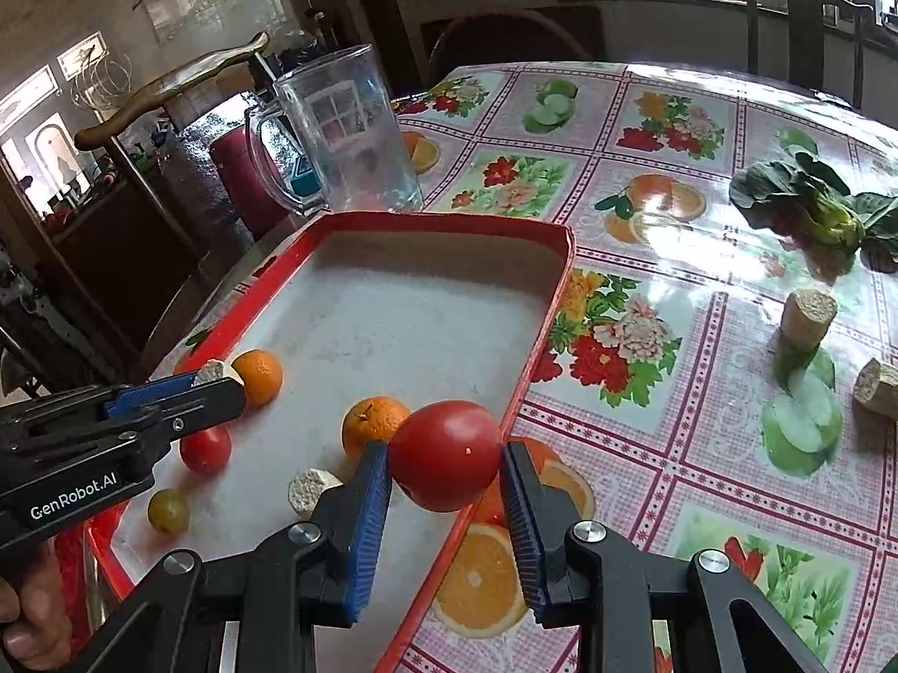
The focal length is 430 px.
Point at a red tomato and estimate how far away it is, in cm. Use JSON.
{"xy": [446, 455], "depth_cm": 10.8}
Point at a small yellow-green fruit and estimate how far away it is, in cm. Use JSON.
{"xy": [168, 510], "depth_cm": 18.1}
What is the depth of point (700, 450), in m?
0.161
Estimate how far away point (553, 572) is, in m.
0.070
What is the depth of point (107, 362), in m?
0.957
